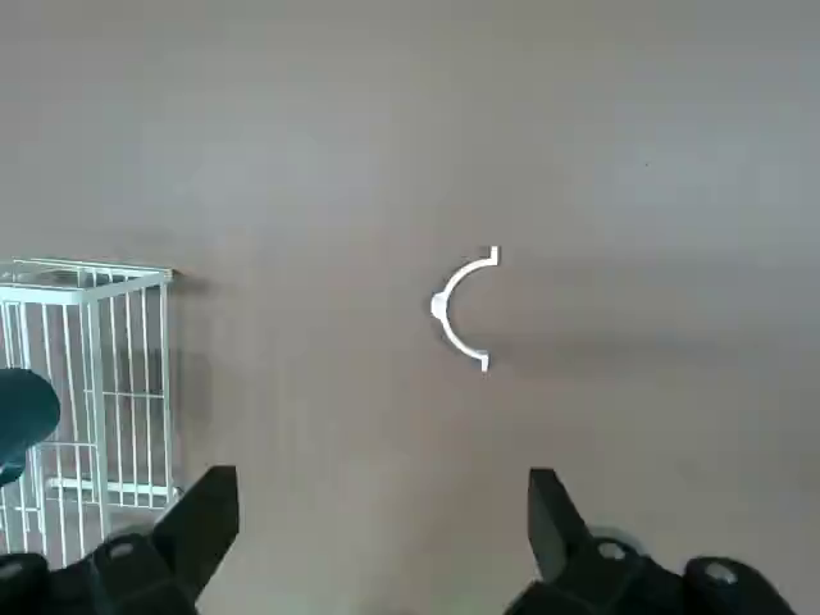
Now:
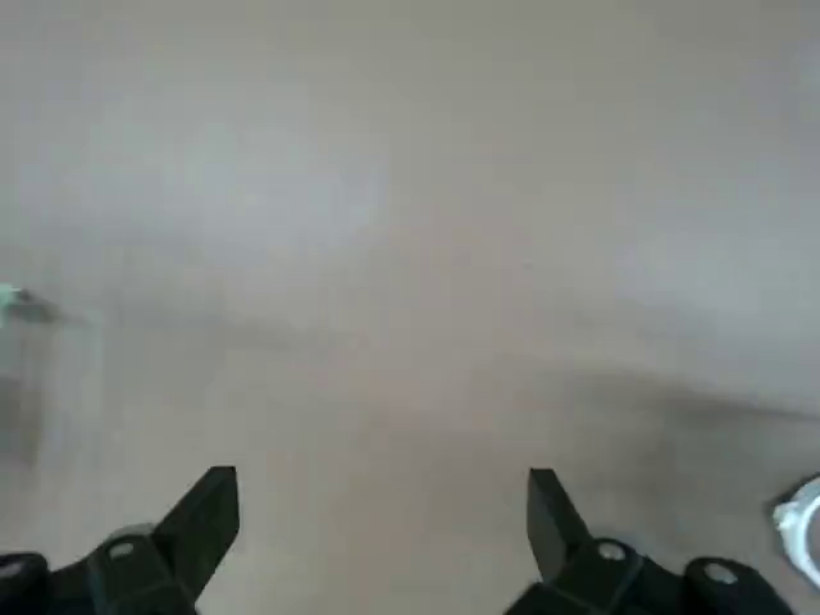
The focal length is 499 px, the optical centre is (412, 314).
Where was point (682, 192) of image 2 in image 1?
[731, 87]
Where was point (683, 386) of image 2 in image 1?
[748, 247]
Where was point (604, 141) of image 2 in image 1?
[663, 54]
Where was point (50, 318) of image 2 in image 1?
[203, 290]
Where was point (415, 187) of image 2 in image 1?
[511, 119]
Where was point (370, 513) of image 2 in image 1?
[508, 400]
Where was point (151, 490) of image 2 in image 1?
[317, 419]
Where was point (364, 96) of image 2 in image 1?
[456, 47]
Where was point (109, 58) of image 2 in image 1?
[221, 47]
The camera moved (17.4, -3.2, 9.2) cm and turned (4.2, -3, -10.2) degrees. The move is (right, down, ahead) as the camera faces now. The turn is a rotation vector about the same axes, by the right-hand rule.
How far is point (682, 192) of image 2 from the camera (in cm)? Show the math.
Match in image 1: (731, 87)
Lens distortion: small
With the camera's turn undone = (731, 87) rotated by (-4.2, 3, 10.2) degrees = (793, 184)
Parallax in x = 793 - 682 = 111 px
Pixels from centre = 793 - 412 = 381 px
Depth = (focal length * move right - pixels from centre * move ahead) / parallax = (499 * 17.4 - 381 * 9.2) / 111 = (8682.6 - 3505.2) / 111 = 5177.4 / 111 = 46.6 cm
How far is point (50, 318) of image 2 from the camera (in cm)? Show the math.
Match in image 1: (203, 290)
Lens distortion: small
With the camera's turn undone = (203, 290) rotated by (-4.2, 3, 10.2) degrees = (238, 293)
Parallax in x = 238 - 50 = 188 px
Pixels from centre = 238 - 412 = -174 px
Depth = (focal length * move right - pixels from centre * move ahead) / parallax = (499 * 17.4 - (-174) * 9.2) / 188 = (8682.6 - (-1600.8)) / 188 = 10283.4 / 188 = 54.7 cm
